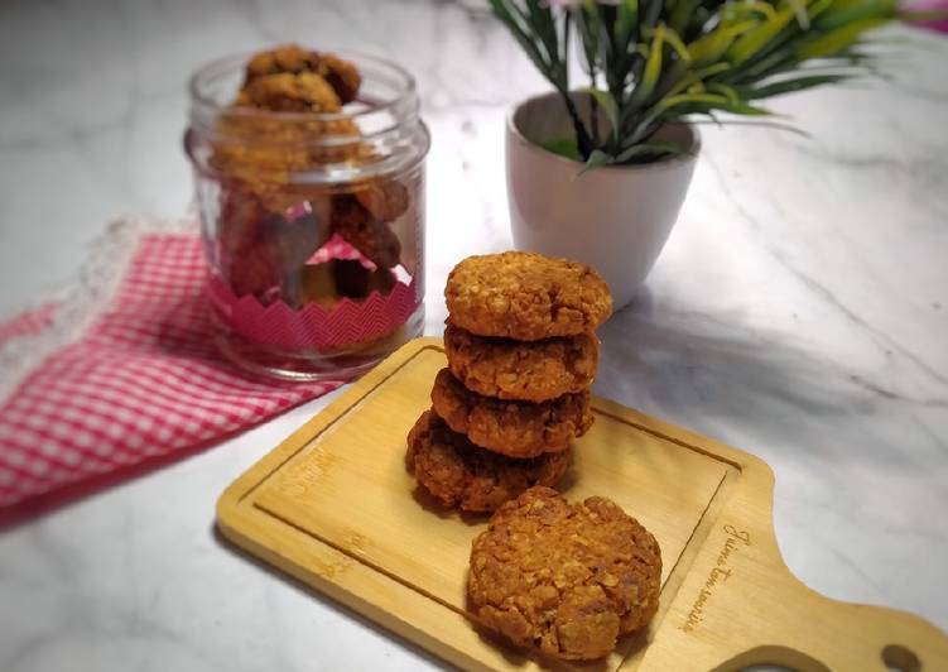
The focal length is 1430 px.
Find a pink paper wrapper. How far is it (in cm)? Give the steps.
Location: (313, 318)
Opposite edges: (225, 318), (409, 316)
Size in the image = sqrt((409 - 225)**2 + (318 - 316)**2) = 184 px
Physical size ~ 6.7 cm
Distance = focal length * physical size / size in the image = 1430 * 6.7 / 184 = 52.1 cm
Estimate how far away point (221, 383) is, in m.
0.52
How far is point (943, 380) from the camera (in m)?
0.55
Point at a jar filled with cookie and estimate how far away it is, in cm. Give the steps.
Location: (311, 207)
Opposite edges: (296, 46), (326, 377)
Size in the image = sqrt((326 - 296)**2 + (377 - 46)**2) = 332 px
Physical size ~ 12.2 cm
Distance = focal length * physical size / size in the image = 1430 * 12.2 / 332 = 52.5 cm
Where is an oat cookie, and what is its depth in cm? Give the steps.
Location: (563, 575)
Opposite edges: (472, 565), (659, 582)
Size in the image = sqrt((659 - 472)**2 + (582 - 565)**2) = 188 px
Physical size ~ 5.6 cm
Distance = focal length * physical size / size in the image = 1430 * 5.6 / 188 = 42.6 cm
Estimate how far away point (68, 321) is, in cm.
53.8
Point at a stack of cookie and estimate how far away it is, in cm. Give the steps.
Location: (509, 378)
Opposite edges: (466, 509), (552, 259)
Size in the image = sqrt((552 - 466)**2 + (509 - 259)**2) = 264 px
Physical size ~ 8.4 cm
Distance = focal length * physical size / size in the image = 1430 * 8.4 / 264 = 45.5 cm
